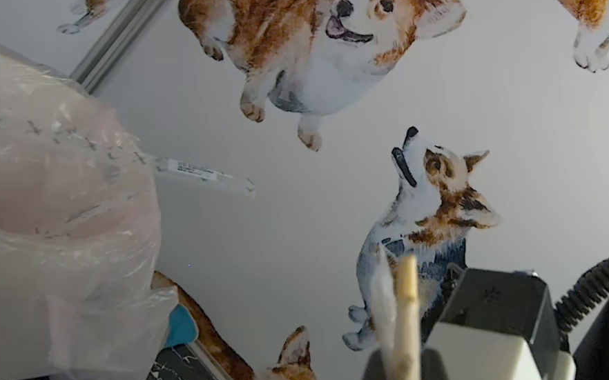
Of the two, pixel <463, 245> and pixel <150, 86>, the one nearest the camera is pixel <463, 245>.
The camera is separated from pixel <279, 347> by 74 cm.
From the viewpoint of this photo, pixel <146, 204> is 40 cm away.
